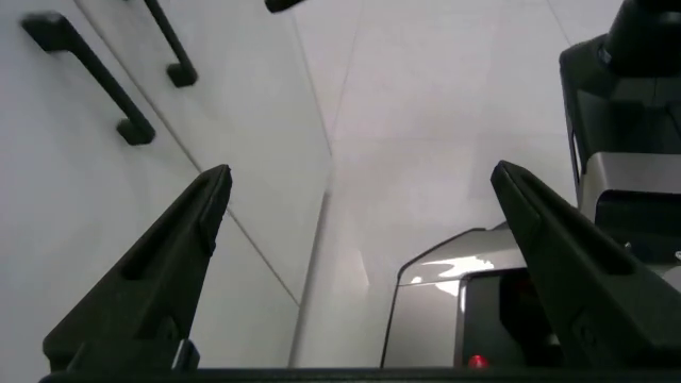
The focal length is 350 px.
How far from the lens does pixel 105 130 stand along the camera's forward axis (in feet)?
0.88

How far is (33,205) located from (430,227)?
2.491ft

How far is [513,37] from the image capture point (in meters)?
1.29

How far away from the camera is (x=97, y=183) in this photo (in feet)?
0.86

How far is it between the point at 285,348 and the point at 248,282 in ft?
0.59

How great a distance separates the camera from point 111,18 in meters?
0.28

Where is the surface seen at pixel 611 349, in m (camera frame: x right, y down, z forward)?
(0.061, 0.034, 0.078)

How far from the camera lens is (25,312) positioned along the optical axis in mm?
212

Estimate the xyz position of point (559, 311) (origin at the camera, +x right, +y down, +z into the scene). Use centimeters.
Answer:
(6.1, 3.2, 9.6)

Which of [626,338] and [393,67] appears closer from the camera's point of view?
[626,338]

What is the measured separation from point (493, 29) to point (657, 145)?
1.19 metres

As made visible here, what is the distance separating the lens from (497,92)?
1110 mm

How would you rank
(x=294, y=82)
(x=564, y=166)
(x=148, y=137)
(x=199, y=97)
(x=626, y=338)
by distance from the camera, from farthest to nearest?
(x=564, y=166) > (x=294, y=82) > (x=199, y=97) > (x=148, y=137) > (x=626, y=338)

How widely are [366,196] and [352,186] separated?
0.05 m

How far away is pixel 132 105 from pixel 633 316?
0.984ft

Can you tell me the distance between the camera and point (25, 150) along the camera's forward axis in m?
0.21

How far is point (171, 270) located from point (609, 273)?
0.11 meters

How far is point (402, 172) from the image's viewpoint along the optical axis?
954 mm

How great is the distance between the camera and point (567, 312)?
9.3 cm

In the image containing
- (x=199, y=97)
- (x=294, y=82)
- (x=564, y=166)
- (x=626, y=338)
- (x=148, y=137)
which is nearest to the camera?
(x=626, y=338)

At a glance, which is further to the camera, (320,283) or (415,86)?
(415,86)

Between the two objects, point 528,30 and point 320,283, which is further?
point 528,30

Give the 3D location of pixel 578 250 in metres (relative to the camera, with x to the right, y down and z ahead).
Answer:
(0.062, 0.014, 0.090)
